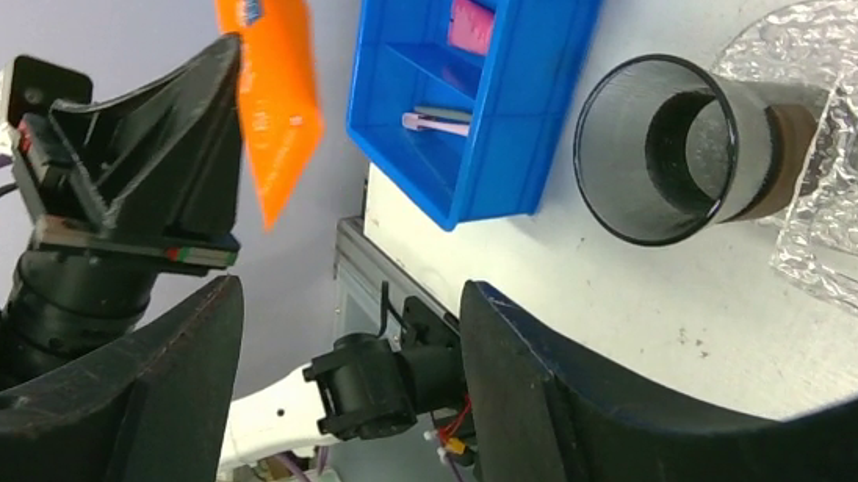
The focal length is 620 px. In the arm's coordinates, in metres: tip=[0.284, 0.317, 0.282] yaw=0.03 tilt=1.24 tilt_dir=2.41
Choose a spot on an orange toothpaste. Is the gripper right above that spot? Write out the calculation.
Orange toothpaste: at (262, 8)
Spot straight below the gripper: (817, 227)
Offset right in the picture ≈ -0.063 m
Offset up in the picture ≈ 0.074 m
Picture right, in the arm's axes = (cos(yaw), sin(yaw)) = (cos(0.03), sin(0.03)) = (1.000, 0.030)
Picture up, in the arm's axes = (-sin(yaw), cos(yaw)) = (-0.030, 1.000)
Move = offset right × picture right + offset up × picture up = -0.063 × (1.000, 0.030) + 0.074 × (-0.030, 1.000) = (-0.065, 0.072) m
Goal = tip + move = (0.284, 0.317) + (-0.065, 0.072) = (0.219, 0.389) m
Length of the move = √((-0.065)² + 0.072²) = 0.097 m
Lined up (within 0.02 m)? 0.097 ≥ 0.02, so no
